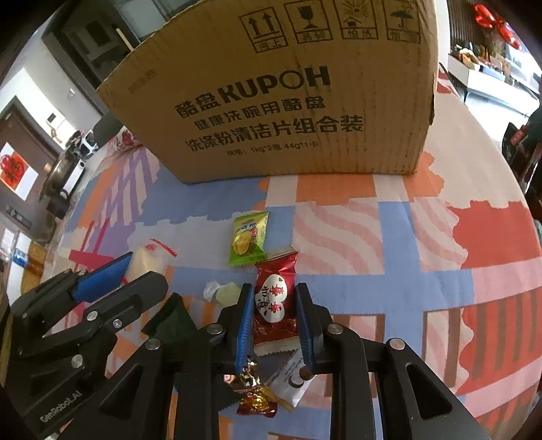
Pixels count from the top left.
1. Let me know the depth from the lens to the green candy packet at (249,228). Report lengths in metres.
0.150 m.
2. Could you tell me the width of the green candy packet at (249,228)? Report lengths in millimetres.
23 mm.
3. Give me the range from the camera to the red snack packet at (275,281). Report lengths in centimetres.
11.3 cm.
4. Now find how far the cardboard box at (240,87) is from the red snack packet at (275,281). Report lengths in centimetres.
11.3 cm.
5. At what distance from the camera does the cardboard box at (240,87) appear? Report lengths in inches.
3.9 in.
